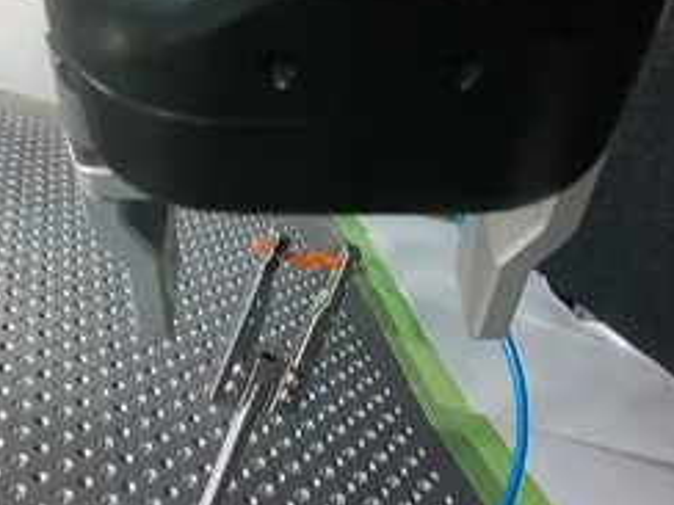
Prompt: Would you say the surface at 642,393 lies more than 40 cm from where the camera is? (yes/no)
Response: yes

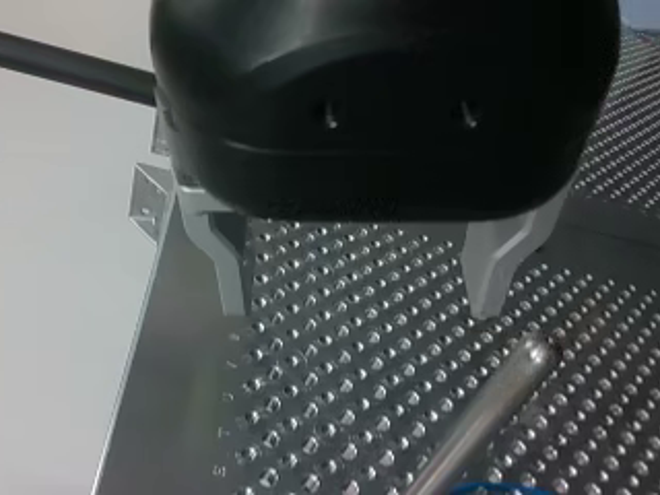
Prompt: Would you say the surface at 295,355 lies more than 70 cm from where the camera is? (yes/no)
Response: no

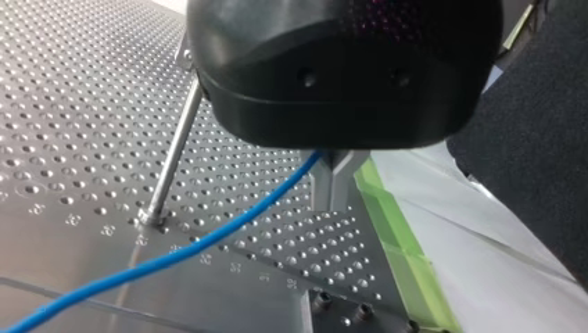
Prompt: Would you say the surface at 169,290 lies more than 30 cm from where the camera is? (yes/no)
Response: no

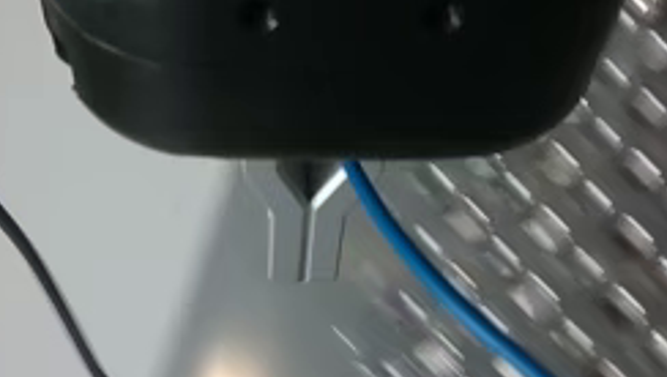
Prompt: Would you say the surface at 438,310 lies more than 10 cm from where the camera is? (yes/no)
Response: yes

